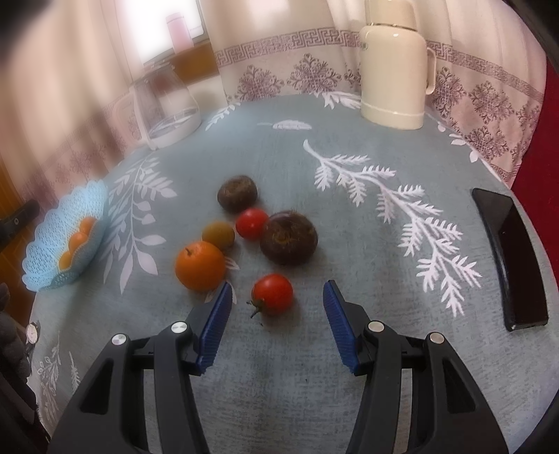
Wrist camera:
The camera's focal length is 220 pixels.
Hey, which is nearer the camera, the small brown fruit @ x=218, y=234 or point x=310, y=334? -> Point x=310, y=334.
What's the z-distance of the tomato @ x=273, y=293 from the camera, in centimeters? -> 13.2 cm.
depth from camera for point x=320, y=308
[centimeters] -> 13.9 cm.
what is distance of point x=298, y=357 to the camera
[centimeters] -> 11.9 cm.
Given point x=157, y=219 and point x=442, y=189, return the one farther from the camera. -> Point x=157, y=219.
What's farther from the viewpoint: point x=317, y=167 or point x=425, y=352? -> Point x=317, y=167.
